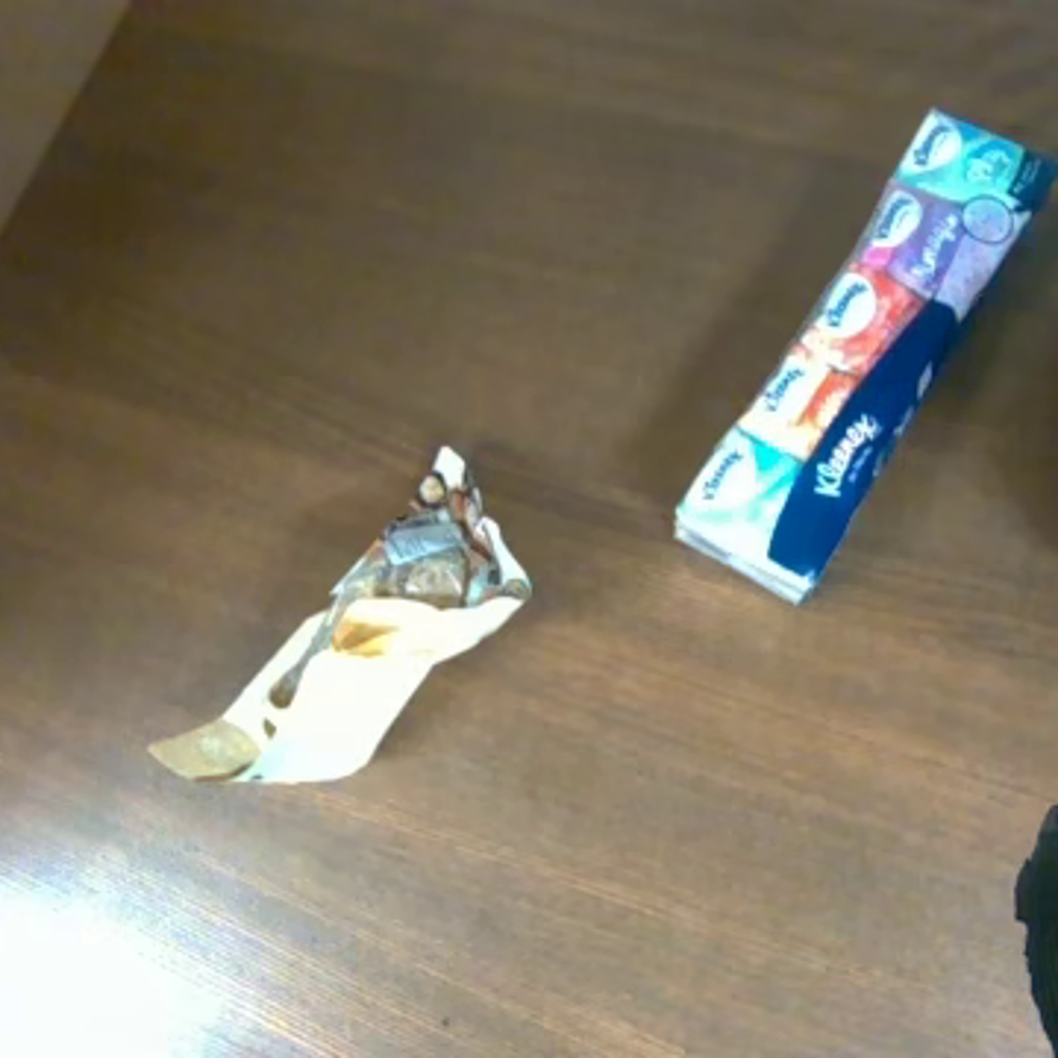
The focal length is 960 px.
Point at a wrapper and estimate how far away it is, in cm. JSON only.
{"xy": [436, 586], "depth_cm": 45.0}
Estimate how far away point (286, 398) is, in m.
0.572
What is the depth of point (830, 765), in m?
0.467
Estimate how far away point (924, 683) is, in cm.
47.3
